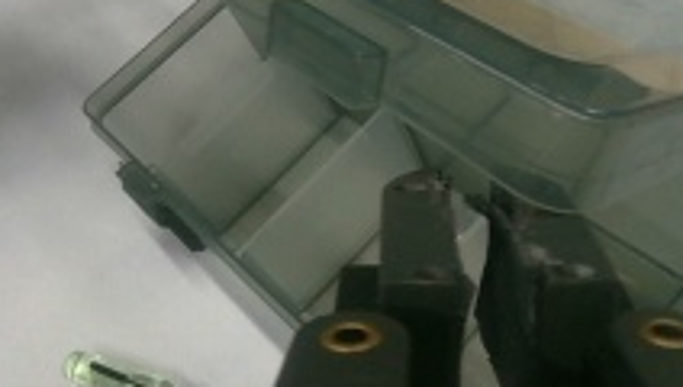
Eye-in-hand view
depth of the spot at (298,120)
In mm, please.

252 millimeters

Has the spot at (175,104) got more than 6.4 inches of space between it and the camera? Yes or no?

Yes

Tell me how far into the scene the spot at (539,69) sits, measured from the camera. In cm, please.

8.3 centimeters

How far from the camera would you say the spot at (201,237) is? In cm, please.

21.6 centimeters

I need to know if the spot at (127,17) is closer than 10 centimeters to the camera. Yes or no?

No

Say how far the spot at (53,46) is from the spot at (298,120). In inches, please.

6.7 inches

